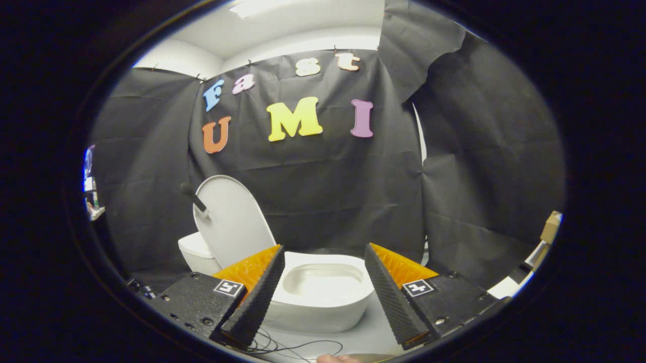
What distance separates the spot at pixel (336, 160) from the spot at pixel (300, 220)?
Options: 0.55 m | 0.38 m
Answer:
0.55 m
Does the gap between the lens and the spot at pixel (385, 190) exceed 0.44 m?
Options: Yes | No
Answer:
Yes
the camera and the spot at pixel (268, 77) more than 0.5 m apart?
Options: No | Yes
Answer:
Yes
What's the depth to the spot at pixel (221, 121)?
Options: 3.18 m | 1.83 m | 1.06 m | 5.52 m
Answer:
1.06 m
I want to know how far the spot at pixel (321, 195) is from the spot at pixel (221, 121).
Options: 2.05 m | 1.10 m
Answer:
1.10 m
